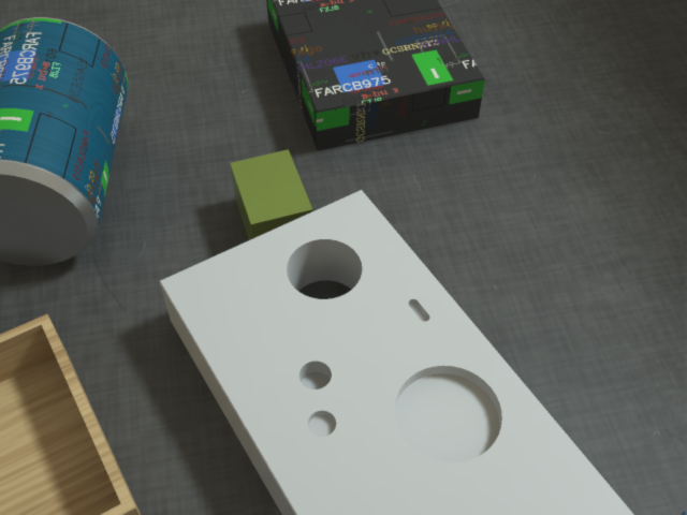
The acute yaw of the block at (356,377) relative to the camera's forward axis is 31°.
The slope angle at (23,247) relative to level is 90°.
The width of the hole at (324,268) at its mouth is 3.4 centimetres.
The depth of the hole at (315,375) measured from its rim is 0.9 centimetres.
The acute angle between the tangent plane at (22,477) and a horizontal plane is 0°.
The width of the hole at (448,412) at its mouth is 4.3 centimetres.
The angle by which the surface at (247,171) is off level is 0°.
